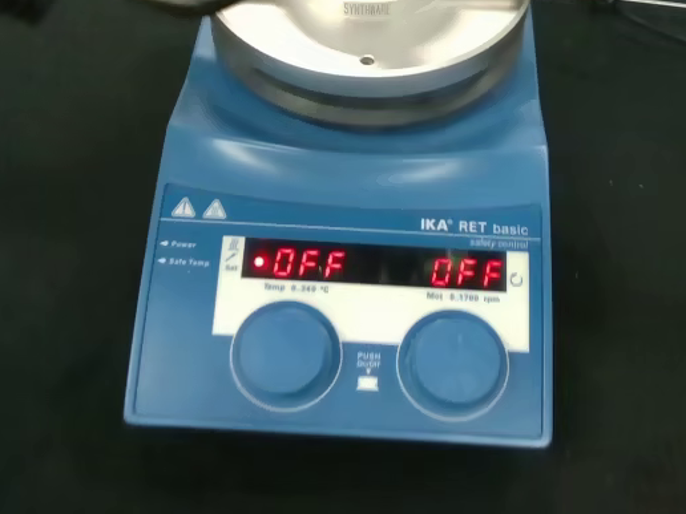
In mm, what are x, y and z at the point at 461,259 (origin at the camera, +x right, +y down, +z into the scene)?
(45, 1, 308)

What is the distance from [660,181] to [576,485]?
0.17 meters

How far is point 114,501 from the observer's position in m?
0.31

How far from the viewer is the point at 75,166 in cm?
40.1

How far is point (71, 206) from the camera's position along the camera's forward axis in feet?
1.27

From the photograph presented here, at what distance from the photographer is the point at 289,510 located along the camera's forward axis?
305 millimetres

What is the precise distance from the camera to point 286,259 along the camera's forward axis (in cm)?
31.2

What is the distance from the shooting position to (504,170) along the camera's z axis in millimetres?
326

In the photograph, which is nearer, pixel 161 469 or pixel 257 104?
pixel 161 469

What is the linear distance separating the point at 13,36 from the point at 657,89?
0.35 meters

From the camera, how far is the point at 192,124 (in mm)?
338

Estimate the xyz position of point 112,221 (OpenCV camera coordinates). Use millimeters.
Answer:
(-107, -17, 382)

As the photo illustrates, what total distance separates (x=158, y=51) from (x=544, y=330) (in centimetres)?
27.2

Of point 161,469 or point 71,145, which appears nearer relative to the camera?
point 161,469

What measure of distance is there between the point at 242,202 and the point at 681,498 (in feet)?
0.67

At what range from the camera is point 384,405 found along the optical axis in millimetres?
291

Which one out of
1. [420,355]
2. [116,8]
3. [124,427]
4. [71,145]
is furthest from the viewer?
[116,8]

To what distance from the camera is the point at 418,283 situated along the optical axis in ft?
1.00

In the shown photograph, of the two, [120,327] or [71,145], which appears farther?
[71,145]

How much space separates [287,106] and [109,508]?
0.17 metres

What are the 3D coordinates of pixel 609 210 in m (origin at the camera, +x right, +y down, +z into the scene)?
(0.130, -0.023, 0.393)

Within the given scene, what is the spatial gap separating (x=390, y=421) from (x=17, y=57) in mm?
297

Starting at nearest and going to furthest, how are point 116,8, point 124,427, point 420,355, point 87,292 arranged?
point 420,355 → point 124,427 → point 87,292 → point 116,8
